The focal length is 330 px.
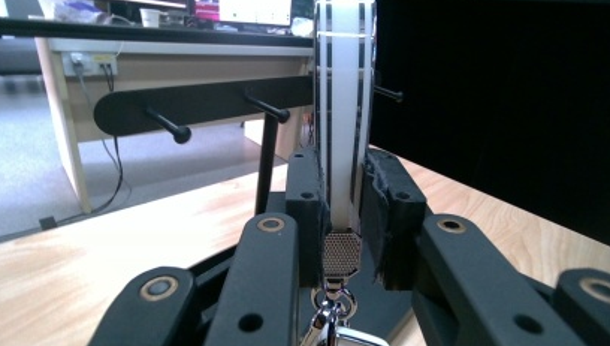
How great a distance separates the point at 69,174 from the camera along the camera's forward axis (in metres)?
1.622

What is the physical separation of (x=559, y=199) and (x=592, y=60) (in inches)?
17.30

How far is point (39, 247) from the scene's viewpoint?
0.327 meters

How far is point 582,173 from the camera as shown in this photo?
1.008 m

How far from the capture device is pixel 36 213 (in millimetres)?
1425

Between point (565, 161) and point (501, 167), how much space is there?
191mm

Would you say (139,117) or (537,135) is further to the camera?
(537,135)

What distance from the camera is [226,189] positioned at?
0.465 metres

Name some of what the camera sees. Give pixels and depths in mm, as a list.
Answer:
- striped strap (343, 110): 94 mm

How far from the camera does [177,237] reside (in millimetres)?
364

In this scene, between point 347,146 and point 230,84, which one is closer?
point 347,146

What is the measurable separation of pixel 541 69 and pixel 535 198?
43.4cm

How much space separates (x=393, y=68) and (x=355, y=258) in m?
1.434

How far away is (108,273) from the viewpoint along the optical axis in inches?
12.11

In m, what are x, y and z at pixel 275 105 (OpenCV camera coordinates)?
(-0.021, -0.049, 0.237)

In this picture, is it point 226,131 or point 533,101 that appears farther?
point 226,131

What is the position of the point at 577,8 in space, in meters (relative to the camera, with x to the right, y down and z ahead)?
(0.801, -0.483, 0.936)

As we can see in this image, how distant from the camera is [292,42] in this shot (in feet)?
4.497
